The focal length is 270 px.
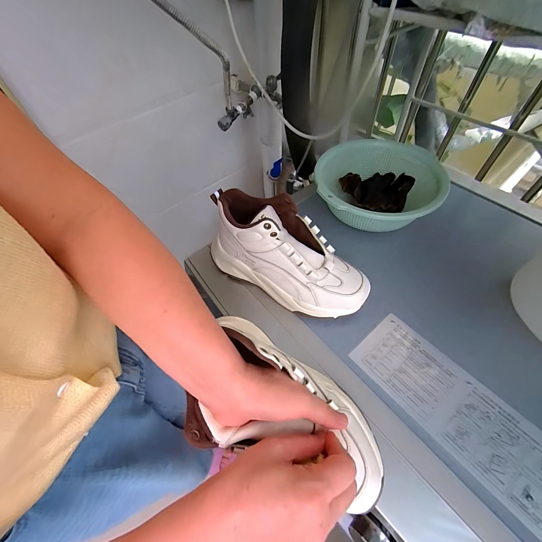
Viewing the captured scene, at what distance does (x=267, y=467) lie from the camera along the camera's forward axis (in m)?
0.204

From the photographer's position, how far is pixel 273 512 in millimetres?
189

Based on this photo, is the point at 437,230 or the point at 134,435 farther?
the point at 437,230

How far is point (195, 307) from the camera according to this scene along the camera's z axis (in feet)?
0.812

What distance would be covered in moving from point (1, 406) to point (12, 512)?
134 mm

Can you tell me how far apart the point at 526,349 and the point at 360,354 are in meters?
0.231

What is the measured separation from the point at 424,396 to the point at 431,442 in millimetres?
50

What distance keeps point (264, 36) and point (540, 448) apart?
3.346ft

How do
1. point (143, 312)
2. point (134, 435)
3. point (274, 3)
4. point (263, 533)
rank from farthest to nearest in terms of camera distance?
point (274, 3) > point (134, 435) > point (143, 312) > point (263, 533)

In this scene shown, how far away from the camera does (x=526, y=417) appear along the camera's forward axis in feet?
1.047

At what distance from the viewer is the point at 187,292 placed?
0.252m

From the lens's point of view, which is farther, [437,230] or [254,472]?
[437,230]

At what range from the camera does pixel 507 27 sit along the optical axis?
31.7 centimetres

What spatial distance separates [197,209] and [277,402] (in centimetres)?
87.3

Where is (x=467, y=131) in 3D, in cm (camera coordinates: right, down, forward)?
(80.9, -57.4, 110.4)

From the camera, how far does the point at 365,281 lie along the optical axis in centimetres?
38.5

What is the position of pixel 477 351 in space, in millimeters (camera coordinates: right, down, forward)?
(287, 112, 373)

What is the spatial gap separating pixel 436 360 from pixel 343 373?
12.7 centimetres

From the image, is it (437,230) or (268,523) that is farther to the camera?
(437,230)

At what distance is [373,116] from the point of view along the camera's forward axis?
1027 mm

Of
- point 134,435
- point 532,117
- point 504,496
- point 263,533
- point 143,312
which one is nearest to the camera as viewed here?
point 263,533

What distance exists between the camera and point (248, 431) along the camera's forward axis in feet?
0.813

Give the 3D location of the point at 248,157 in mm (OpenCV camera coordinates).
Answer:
(-89, -444, 1047)
